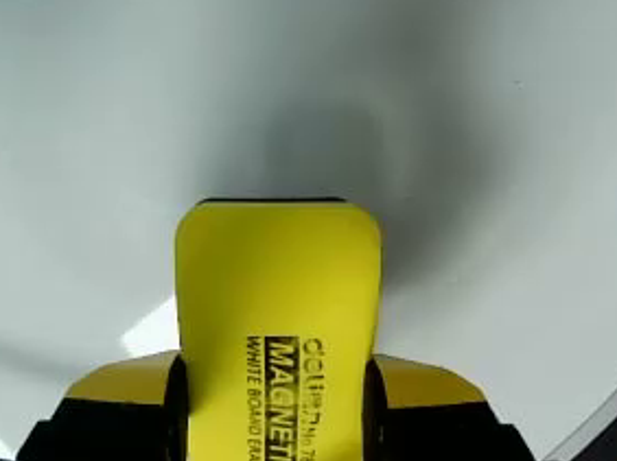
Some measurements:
- dist the surface at (75, 361) to the yellow eraser at pixel (276, 335)? Answer in a sentence.
- Measured point to point, the surface at (75, 361) and the yellow eraser at pixel (276, 335) are 100 millimetres apart.
- I want the one farther from the camera, the surface at (278, 145) or the surface at (307, 204). Answer in a sentence.
- Of the two, the surface at (278, 145) and the surface at (307, 204), the farther is the surface at (278, 145).
- So how far away from us is the yellow eraser at pixel (276, 335) in this picture? Answer in a sentence.
- The distance from the camera to the yellow eraser at pixel (276, 335) is 108 millimetres.
- Quick one: depth of the surface at (75, 361)? Answer in a sentence.
- The surface at (75, 361) sits 158 millimetres from the camera.
- How far is the surface at (233, 79) from me, looking through this camera? Answer in a sentence.
- The image puts the surface at (233, 79) at a depth of 145 millimetres.
